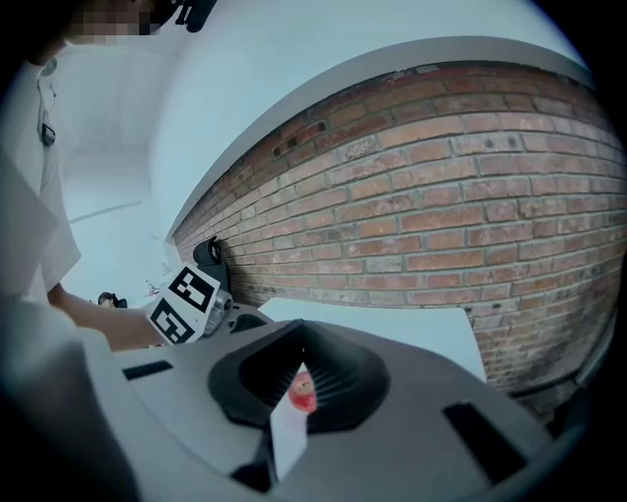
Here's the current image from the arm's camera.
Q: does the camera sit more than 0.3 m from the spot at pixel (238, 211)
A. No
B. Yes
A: B.
